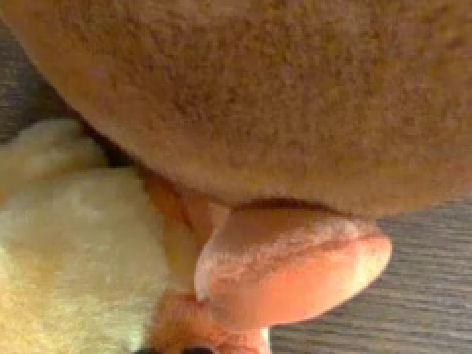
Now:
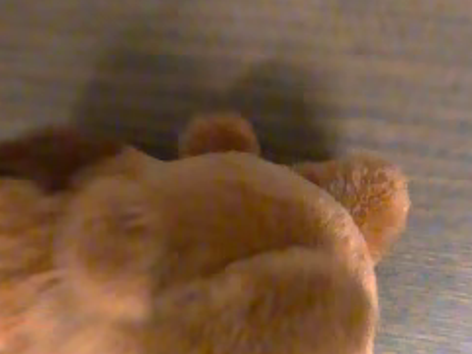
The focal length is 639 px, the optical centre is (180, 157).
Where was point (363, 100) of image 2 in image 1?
out of view
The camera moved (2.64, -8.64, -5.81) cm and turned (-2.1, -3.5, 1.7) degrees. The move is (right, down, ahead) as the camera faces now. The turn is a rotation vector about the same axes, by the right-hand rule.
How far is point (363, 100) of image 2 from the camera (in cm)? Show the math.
Match in image 1: out of view, so can't triangulate
Estimated depth ≈ 19.0 cm
